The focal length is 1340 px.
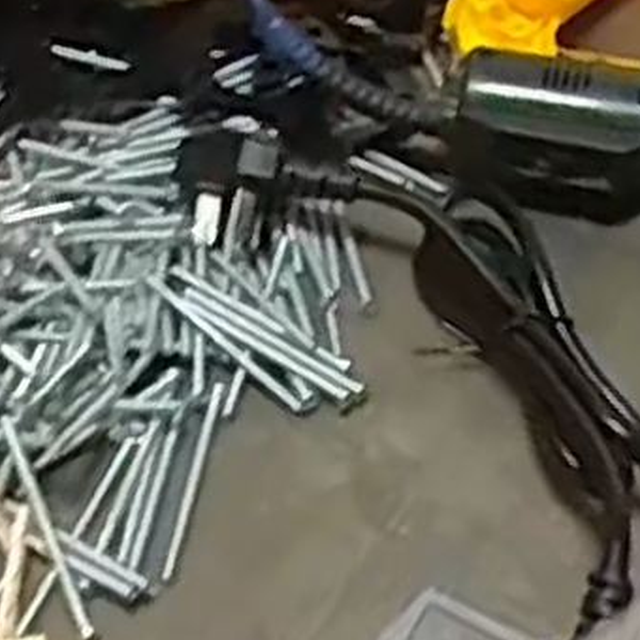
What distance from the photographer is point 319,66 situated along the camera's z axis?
0.43 m

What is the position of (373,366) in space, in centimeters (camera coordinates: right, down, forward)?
(1.6, 1.4, 40.4)

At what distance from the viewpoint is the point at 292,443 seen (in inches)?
15.41

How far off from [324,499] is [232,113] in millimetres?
138

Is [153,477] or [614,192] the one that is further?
[614,192]

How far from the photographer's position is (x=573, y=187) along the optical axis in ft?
1.40

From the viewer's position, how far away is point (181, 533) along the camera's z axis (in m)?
0.37

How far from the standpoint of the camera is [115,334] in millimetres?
400

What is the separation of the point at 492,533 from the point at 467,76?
0.495ft

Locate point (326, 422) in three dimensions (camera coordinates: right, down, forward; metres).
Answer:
(0.002, 0.030, 0.395)

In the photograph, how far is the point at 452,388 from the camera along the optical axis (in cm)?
39.9

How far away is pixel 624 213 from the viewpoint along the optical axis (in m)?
0.43

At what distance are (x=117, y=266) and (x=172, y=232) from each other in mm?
20

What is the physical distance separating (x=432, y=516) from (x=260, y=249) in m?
0.11

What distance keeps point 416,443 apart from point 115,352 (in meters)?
0.09

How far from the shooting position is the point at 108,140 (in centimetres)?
44.5

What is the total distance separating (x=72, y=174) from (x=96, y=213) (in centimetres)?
1.8

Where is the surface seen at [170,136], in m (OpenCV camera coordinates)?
(-0.050, -0.061, 0.446)

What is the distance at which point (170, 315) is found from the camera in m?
0.40
